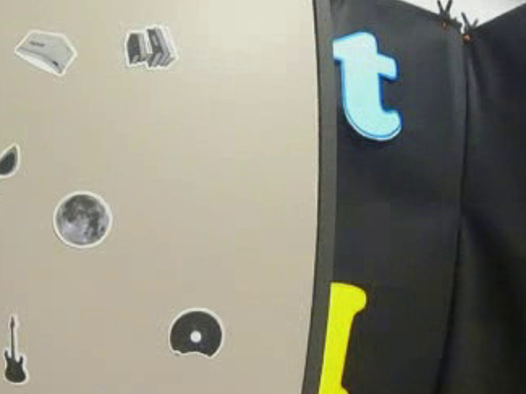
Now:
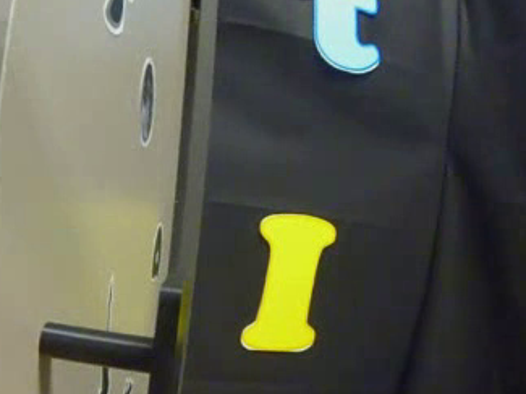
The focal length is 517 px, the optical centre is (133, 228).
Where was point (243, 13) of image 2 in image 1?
hidden
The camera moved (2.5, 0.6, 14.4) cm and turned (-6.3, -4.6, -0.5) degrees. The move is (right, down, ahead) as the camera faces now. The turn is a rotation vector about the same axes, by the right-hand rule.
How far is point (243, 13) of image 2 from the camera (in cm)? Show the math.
In image 1: hidden, so can't triangulate
Depth ≈ 91.6 cm
